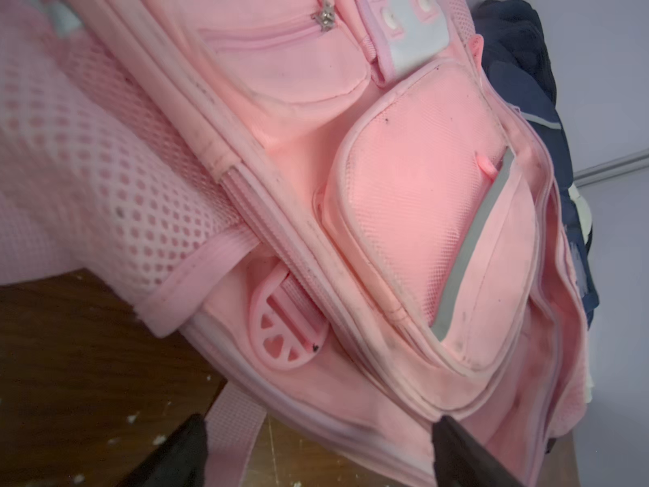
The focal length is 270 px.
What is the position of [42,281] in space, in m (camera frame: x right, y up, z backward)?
(-0.097, -0.012, -0.090)

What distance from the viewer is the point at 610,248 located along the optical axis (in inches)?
23.27

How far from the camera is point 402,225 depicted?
5.11 inches

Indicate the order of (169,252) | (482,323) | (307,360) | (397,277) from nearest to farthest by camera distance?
1. (169,252)
2. (307,360)
3. (397,277)
4. (482,323)

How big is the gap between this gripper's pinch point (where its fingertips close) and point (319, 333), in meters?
0.022

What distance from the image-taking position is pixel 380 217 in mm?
121

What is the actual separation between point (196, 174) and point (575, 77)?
2.294 feet

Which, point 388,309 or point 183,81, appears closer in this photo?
point 183,81

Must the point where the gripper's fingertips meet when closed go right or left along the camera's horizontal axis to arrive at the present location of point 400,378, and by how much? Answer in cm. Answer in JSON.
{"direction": "right", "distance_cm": 3.4}

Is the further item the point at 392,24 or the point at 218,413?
the point at 392,24

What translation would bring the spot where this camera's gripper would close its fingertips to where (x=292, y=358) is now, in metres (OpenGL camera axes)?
(-0.008, 0.015, 0.001)

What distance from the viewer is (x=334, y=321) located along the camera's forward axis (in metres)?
0.099

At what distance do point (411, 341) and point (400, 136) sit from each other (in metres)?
0.095

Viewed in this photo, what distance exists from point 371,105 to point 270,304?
0.104 m

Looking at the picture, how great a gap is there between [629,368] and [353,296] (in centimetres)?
69.7

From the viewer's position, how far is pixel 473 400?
0.467ft

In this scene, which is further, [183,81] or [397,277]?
[397,277]

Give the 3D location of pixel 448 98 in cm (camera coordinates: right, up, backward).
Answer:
(8.1, 8.9, -18.2)

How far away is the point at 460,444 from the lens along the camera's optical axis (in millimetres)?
75

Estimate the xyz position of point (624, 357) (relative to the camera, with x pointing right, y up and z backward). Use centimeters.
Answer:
(54.8, -19.5, -51.1)

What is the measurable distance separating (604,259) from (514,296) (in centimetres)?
62.5

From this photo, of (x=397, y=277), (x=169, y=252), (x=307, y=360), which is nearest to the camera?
(x=169, y=252)

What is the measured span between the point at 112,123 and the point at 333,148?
3.14 inches

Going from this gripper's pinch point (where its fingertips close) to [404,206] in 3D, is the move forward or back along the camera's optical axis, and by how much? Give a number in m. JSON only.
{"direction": "forward", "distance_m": 0.039}

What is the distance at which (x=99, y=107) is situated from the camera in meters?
0.071

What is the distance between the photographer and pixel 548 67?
432 mm

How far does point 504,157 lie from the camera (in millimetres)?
218
